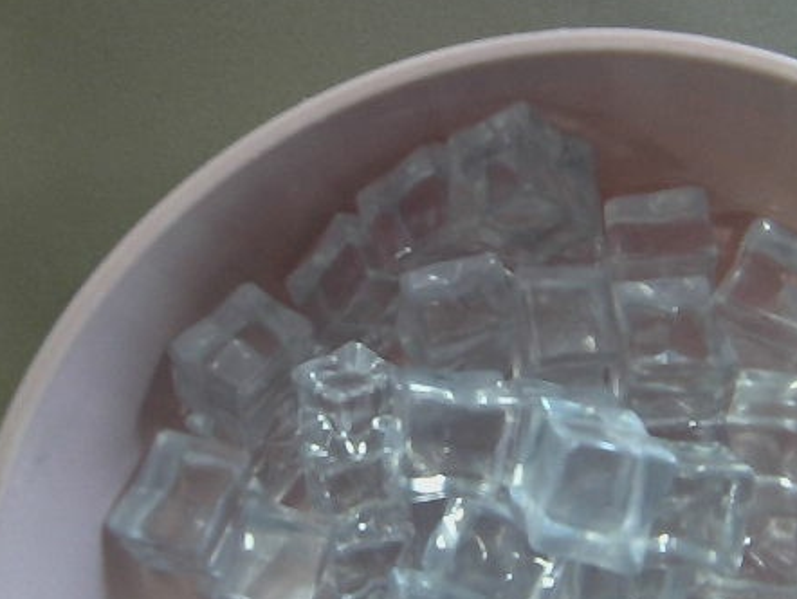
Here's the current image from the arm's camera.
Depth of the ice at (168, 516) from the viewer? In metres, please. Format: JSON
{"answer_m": 0.175}
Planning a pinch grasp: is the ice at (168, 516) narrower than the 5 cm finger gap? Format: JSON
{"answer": true}
